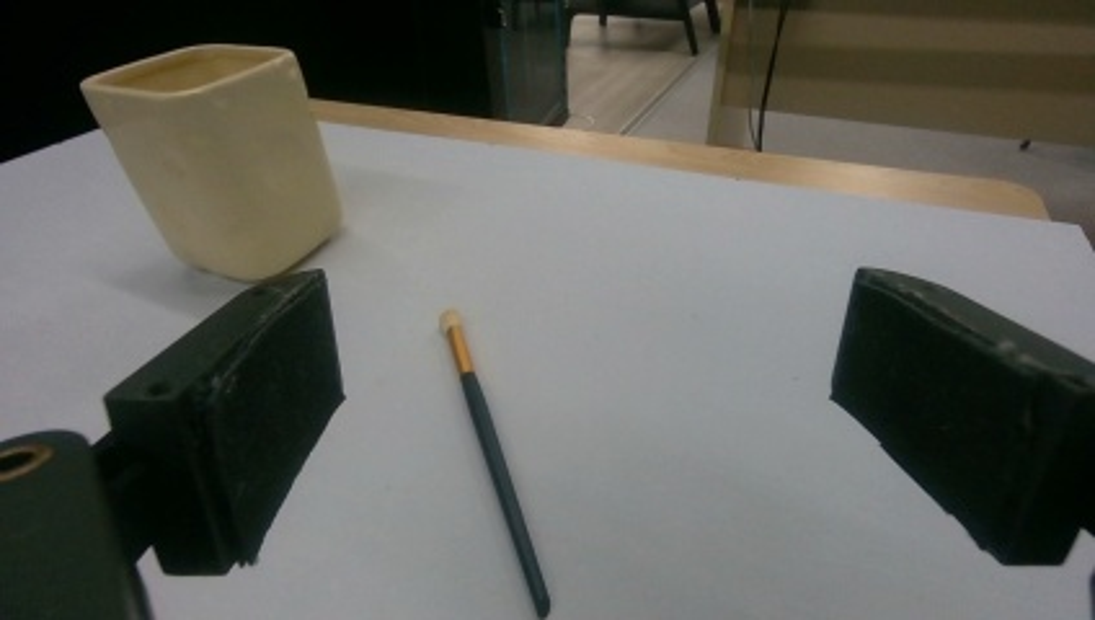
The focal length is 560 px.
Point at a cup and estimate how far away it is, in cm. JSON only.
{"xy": [202, 114], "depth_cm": 26.2}
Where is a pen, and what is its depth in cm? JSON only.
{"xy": [450, 319], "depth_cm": 28.1}
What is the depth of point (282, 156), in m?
0.303
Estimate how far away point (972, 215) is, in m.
0.343
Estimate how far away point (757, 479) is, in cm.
20.9
